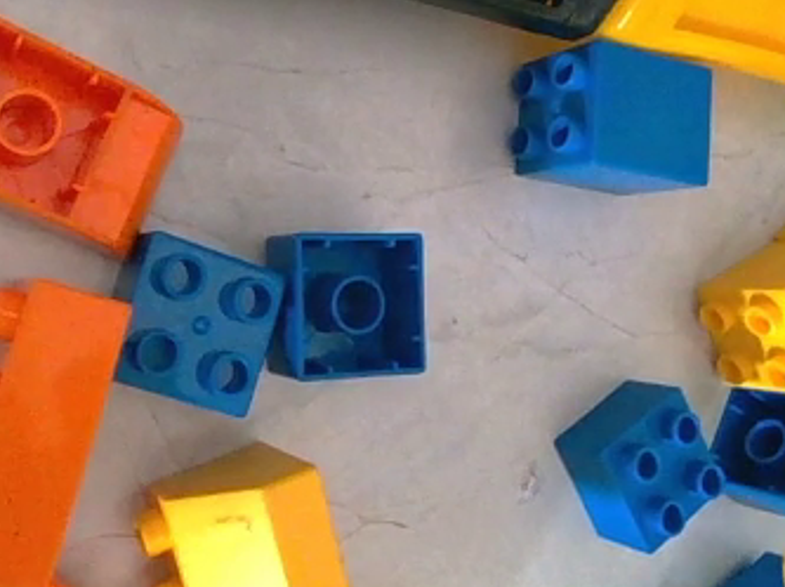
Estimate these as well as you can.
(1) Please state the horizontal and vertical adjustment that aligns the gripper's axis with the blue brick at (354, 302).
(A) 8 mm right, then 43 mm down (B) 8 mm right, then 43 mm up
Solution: A
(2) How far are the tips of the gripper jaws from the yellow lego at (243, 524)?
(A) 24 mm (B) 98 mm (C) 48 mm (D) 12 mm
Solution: B
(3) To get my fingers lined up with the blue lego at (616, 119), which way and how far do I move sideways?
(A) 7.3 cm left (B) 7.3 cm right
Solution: B
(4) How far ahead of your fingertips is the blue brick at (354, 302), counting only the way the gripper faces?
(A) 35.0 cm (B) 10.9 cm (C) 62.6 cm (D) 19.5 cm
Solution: B
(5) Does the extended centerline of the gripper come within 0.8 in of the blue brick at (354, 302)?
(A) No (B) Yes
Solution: A
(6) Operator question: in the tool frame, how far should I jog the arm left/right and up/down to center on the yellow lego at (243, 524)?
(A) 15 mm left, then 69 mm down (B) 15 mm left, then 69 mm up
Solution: A
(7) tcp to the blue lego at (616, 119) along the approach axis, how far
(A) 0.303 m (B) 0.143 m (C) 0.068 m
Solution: B
